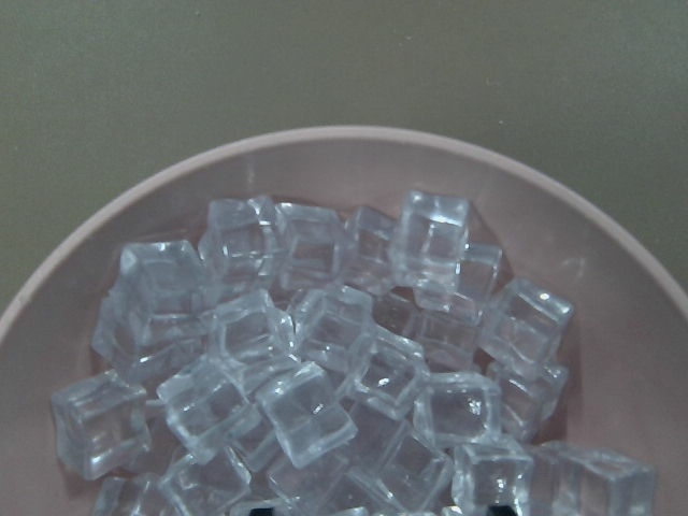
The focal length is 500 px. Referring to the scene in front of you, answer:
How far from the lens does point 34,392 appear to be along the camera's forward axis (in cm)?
14.1

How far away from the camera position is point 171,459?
0.524 feet

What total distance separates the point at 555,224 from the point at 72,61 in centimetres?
22.9

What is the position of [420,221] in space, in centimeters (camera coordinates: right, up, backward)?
(2.3, 1.2, -15.2)

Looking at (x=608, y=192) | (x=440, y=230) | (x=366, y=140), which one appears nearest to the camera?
(x=366, y=140)

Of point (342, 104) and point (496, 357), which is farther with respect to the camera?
point (342, 104)

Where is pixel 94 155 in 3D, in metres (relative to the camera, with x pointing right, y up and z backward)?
(-0.116, 0.049, -0.232)

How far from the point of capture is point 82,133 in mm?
234

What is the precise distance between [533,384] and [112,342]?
0.134 meters

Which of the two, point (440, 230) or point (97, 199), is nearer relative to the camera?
point (440, 230)

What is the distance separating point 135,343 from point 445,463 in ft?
0.346

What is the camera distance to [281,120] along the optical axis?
23.1cm

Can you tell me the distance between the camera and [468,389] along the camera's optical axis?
16.5 cm

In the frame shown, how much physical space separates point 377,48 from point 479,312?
5.45 inches

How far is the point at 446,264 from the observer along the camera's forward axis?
15.4 cm

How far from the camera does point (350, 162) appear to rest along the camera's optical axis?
0.458 ft

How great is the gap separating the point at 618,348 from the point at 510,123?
12.0 cm

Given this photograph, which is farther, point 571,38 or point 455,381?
point 571,38

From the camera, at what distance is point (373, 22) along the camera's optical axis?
0.235m

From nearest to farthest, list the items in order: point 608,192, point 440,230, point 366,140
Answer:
1. point 366,140
2. point 440,230
3. point 608,192

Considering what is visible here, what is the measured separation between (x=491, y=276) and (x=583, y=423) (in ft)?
0.189

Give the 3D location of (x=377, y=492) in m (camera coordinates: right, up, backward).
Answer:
(0.011, -0.076, -0.164)

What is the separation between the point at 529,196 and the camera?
138mm
